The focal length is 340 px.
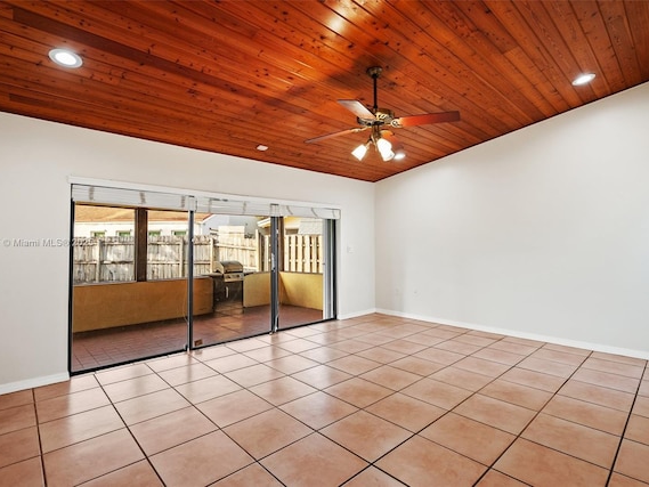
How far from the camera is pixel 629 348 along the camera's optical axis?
4.19m

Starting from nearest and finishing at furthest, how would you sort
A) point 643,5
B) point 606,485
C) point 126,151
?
point 606,485
point 643,5
point 126,151

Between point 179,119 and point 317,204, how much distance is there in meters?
2.72

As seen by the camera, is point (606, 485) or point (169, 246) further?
point (169, 246)

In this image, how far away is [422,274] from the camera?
6110 millimetres

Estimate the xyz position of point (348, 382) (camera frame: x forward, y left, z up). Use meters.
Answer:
(3.37, -0.23, -1.37)

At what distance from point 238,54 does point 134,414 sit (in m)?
3.01

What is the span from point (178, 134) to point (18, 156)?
1509 millimetres

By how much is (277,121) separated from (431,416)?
3305 millimetres

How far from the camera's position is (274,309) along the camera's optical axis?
210 inches

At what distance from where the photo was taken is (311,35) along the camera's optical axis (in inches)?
101

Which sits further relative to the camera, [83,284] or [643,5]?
[83,284]

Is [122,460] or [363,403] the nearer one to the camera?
[122,460]

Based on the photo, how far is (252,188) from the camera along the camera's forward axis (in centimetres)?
497

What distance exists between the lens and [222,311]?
19.4 feet

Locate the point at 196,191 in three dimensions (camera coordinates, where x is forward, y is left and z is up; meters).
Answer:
(4.39, 1.67, 0.68)

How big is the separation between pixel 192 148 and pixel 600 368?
539 centimetres

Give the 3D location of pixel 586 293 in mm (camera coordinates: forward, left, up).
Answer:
(4464, -3336, -640)

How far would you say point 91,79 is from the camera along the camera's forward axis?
2758 millimetres

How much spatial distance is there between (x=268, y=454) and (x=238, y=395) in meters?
0.96

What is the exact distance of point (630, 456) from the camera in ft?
7.34

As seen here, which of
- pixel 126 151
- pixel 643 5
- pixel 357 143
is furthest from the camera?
pixel 357 143

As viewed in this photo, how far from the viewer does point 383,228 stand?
6.69 m
